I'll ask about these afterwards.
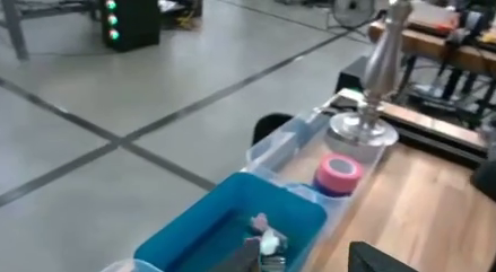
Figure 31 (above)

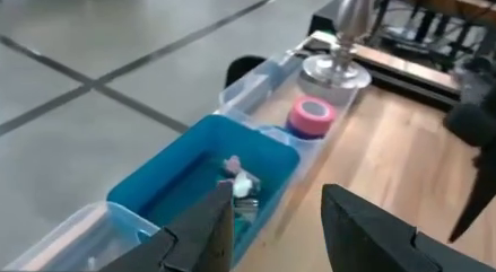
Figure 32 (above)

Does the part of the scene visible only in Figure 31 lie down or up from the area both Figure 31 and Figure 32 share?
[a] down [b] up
[b] up
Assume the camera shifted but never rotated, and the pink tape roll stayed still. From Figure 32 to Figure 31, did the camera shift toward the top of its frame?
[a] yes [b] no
[a] yes
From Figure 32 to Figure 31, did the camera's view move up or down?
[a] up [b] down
[a] up
